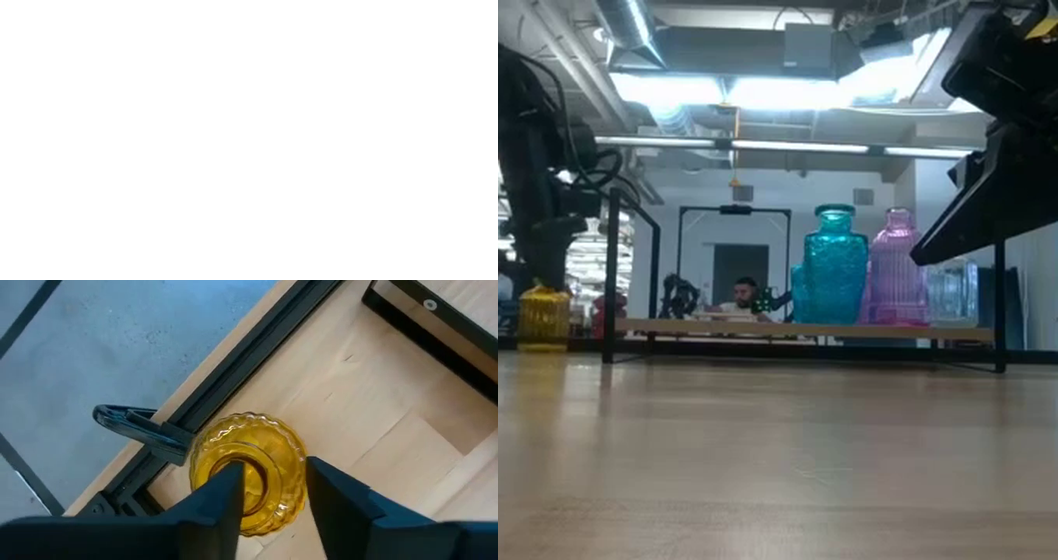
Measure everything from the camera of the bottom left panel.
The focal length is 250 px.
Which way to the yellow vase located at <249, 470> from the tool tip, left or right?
left
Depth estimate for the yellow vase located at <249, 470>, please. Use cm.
9.7 cm
